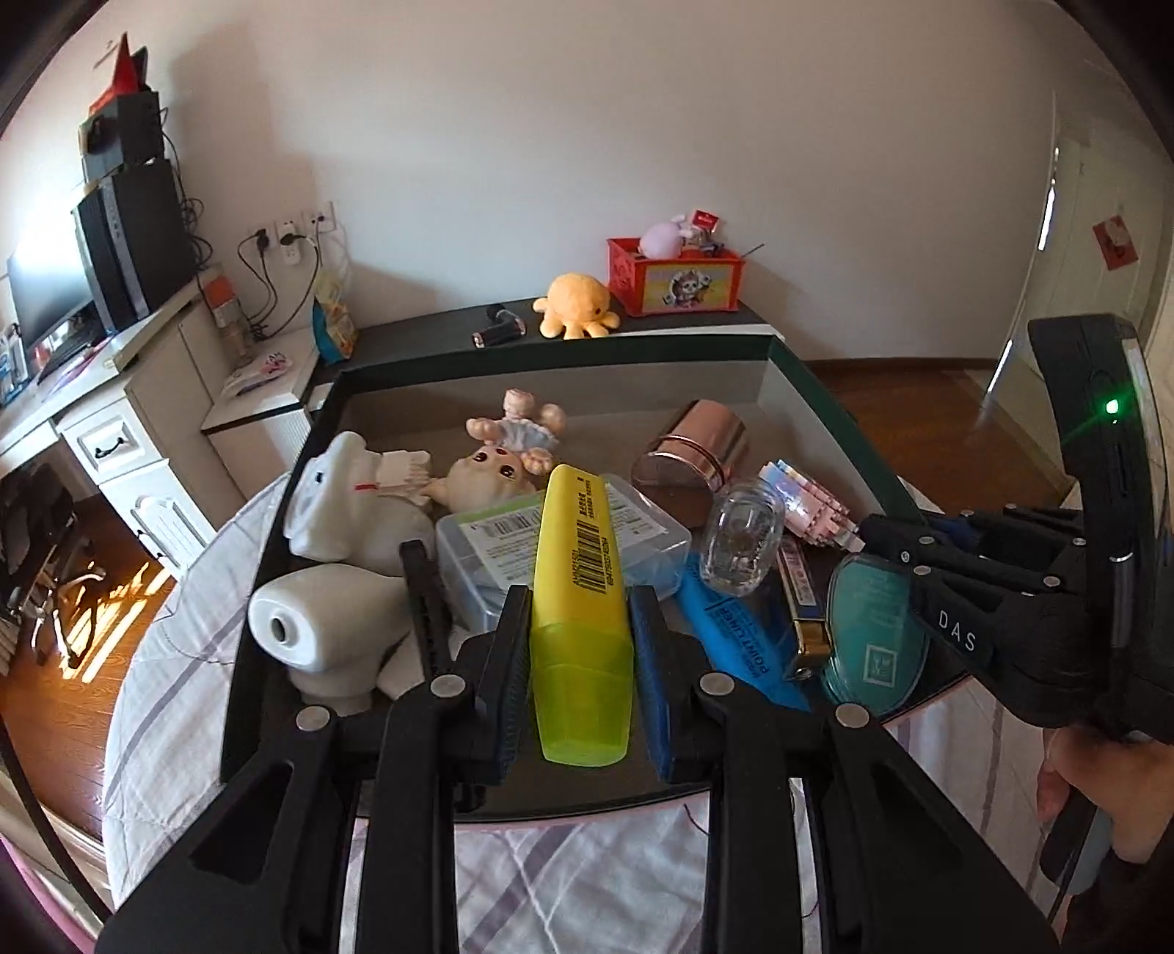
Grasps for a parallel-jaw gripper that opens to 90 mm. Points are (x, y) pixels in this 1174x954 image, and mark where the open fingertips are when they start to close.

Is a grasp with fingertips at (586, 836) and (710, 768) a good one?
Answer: No

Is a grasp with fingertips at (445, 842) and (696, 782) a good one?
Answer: Yes

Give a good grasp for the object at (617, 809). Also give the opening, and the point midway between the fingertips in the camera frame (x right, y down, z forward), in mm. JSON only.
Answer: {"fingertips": [[566, 777], [577, 855]], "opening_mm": 29, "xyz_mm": [-1, 108, 118]}

